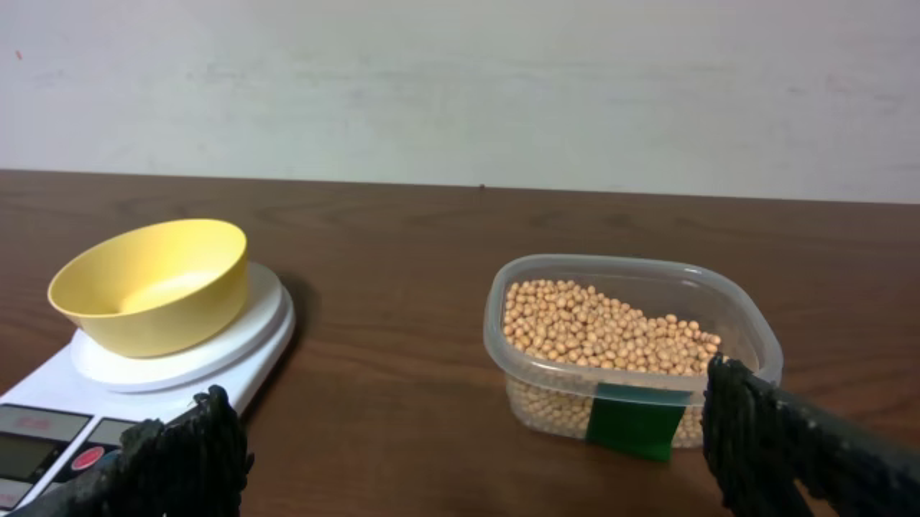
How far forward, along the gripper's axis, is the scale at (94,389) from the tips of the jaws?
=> 16.1 centimeters
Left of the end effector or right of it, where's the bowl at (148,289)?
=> left
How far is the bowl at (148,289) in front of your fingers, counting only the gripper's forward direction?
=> 23.5 centimeters
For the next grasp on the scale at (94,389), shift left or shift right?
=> left
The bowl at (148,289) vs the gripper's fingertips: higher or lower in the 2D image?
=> higher
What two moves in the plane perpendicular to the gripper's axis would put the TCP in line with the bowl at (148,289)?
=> 23.4 centimeters to the left and 9.7 centimeters down
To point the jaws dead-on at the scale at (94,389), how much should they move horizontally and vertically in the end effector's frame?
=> 23.4 centimeters to the left and 13.1 centimeters down
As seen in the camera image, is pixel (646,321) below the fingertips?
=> no
